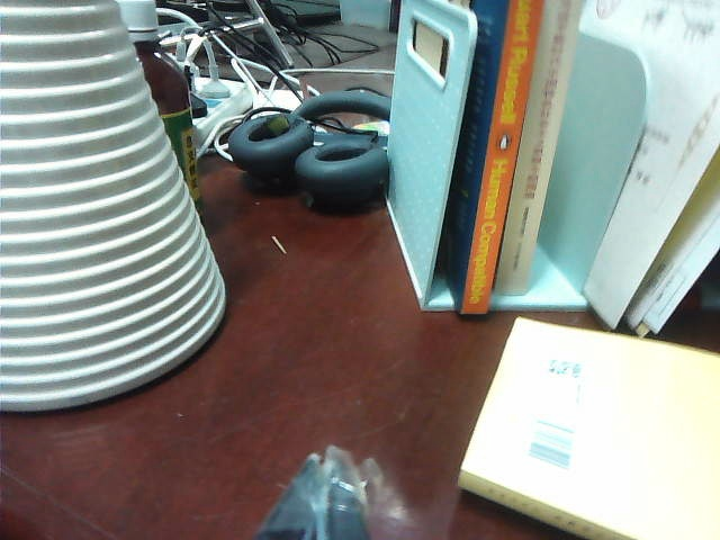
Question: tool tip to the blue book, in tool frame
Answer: right: 6.8 cm, up: 0.0 cm, forward: 22.6 cm

